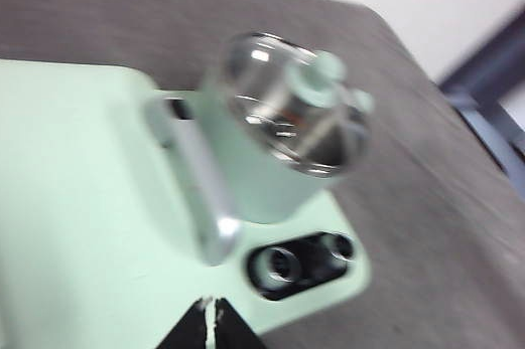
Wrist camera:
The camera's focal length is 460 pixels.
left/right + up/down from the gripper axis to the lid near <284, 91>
Shift 6.2cm to the right and 2.6cm up.
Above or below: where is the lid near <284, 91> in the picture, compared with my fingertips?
In the picture, the lid near <284, 91> is above the fingertips.
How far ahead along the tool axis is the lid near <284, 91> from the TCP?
Looks like 29.3cm.
